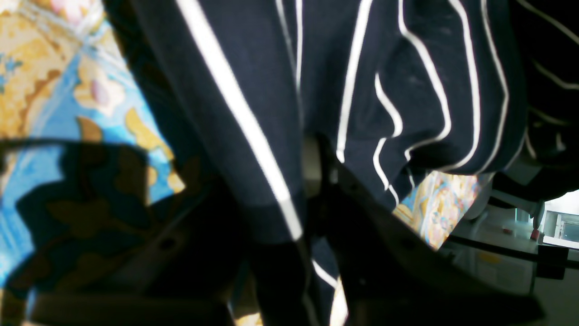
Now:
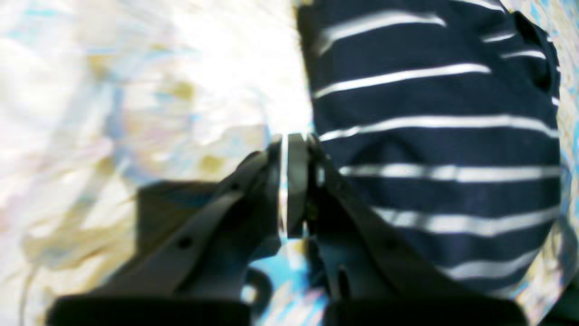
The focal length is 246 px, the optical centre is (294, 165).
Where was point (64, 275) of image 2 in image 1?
out of view
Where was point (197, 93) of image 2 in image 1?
out of view
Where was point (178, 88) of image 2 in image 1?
out of view
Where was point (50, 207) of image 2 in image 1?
out of view
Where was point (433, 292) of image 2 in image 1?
on the gripper
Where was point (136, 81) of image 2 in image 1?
out of view
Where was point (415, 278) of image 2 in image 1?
on the gripper
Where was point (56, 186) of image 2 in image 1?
out of view
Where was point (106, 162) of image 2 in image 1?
out of view
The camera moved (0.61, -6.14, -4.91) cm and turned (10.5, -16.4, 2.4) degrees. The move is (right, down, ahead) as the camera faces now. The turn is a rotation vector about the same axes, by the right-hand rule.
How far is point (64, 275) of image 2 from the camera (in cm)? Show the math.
Same point in image 1: out of view, so can't triangulate
Estimated depth: about 11.5 cm
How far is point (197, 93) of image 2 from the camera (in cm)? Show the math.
Same point in image 1: out of view, so can't triangulate
Estimated depth: about 14.4 cm
